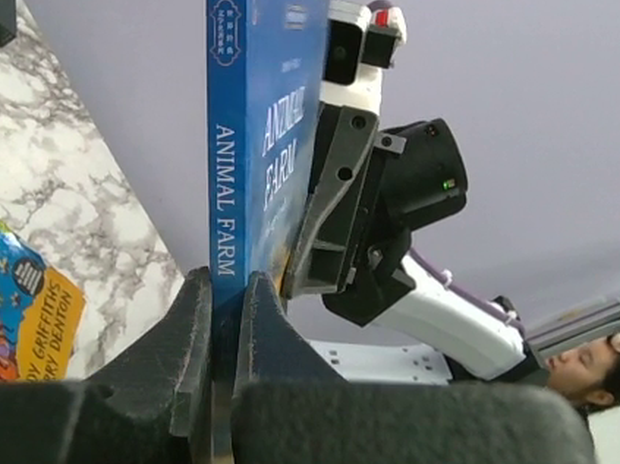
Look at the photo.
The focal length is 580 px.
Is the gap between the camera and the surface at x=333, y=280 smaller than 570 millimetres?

Yes.

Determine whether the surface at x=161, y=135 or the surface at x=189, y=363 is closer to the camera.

surface at x=189, y=363

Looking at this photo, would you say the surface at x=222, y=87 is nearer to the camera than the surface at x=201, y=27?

Yes.

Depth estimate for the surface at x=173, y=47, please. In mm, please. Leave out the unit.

766

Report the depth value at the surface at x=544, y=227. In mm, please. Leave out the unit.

799

